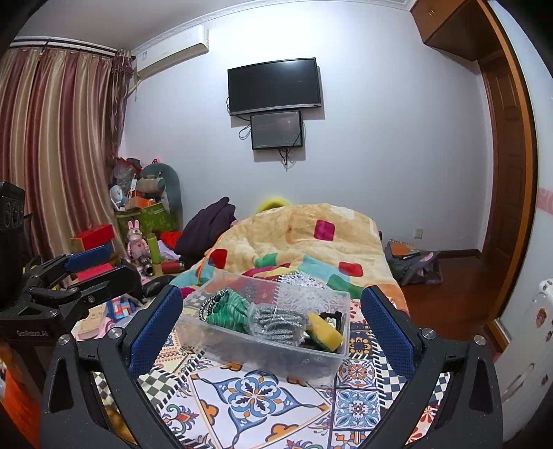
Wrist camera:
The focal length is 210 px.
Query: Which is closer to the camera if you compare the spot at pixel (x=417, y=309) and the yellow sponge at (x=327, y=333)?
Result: The yellow sponge at (x=327, y=333).
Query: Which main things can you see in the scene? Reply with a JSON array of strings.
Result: ["clear plastic bin", "green item", "grey item in clear wrapping", "yellow block-shaped item", "patterned table covering", "wall-mounted screen", "air conditioner", "curtains", "pink stuffed toy", "wooden door"]
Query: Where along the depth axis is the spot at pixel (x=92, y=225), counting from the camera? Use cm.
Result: 144.5 cm.
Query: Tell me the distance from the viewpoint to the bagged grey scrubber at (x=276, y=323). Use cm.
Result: 25.8 cm.
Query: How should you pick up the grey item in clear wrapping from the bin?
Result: Gently, by pinching its sides
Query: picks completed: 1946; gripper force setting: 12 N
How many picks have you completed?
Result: 1946 picks
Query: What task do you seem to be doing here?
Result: You seem to be picking items out of a clear plastic bin.
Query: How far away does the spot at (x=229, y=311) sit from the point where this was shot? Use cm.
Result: 28.2 cm.
